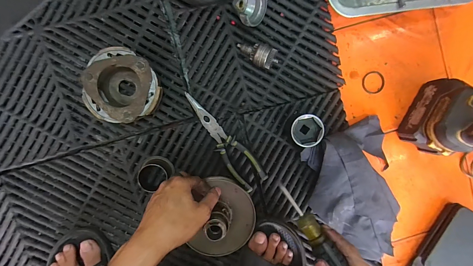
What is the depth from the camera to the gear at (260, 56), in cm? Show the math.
Opposite edges: (237, 46), (278, 60)
Physical span across the line of sight: about 7.1 cm
Apparent span = sqrt((278 - 237)^2 + (60 - 46)^2) = 43 px
Focal length: about 240 px
Depth = focal length * physical span / apparent span = 240 * 7.1 / 43 = 39.6 cm
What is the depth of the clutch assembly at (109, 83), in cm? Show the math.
Opposite edges: (82, 89), (162, 89)
Physical span across the line of sight: about 12.8 cm
Apparent span = 162 - 82 = 80 px
Depth = focal length * physical span / apparent span = 240 * 12.8 / 80 = 38.4 cm
